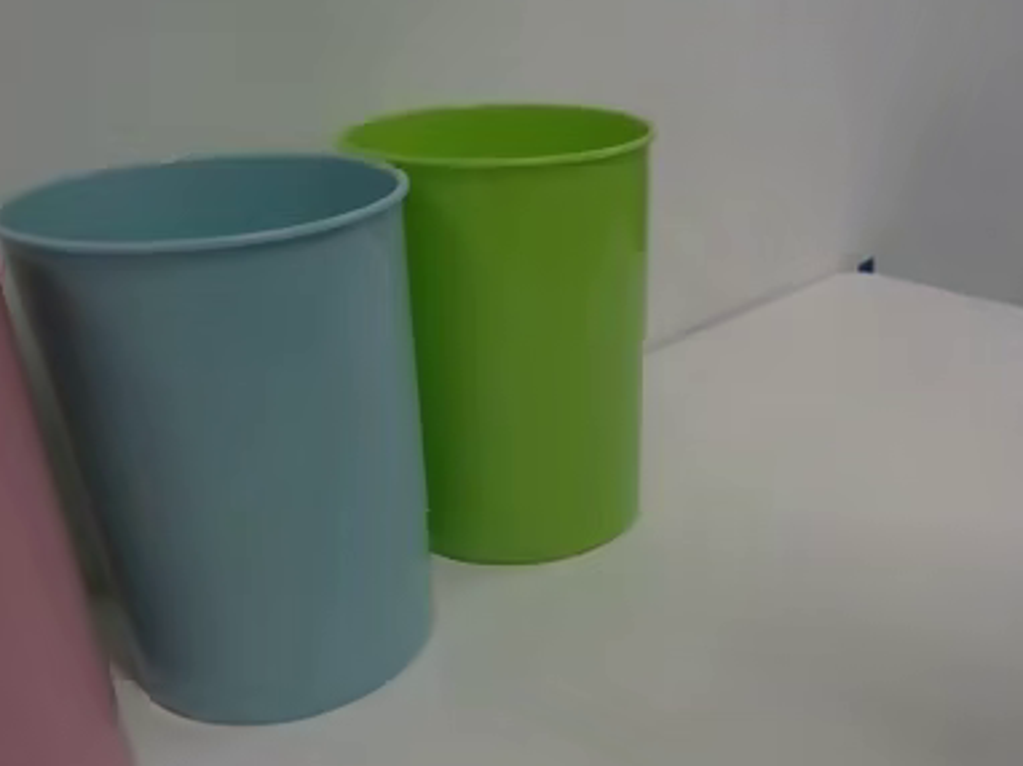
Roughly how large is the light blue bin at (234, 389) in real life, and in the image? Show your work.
True size ≈ 26.3 cm
Edges: (197, 161), (235, 722)
Size in the image = √((235 - 197)² + (722 - 161)²) = 562 px
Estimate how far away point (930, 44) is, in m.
1.010
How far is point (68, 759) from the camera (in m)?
0.395
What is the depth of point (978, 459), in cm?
70.3
